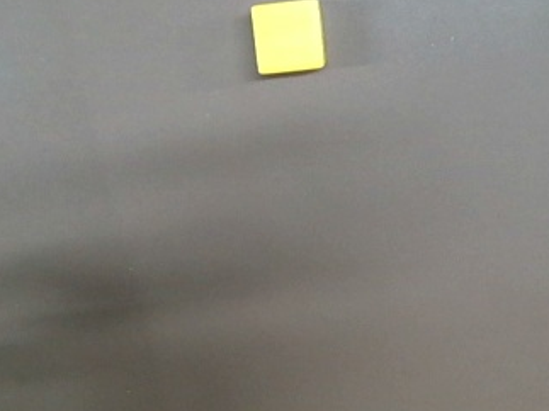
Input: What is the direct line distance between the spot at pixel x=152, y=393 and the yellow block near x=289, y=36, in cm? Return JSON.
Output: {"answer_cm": 35.6}
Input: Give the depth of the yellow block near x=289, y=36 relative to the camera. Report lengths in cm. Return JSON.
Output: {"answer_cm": 49.9}
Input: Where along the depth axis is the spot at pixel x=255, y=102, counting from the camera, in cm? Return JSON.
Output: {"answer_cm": 54.7}
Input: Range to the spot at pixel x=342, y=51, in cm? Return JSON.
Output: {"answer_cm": 52.9}
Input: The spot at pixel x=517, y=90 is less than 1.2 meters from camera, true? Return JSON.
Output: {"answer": true}
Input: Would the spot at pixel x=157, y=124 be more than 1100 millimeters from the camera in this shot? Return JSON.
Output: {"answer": false}
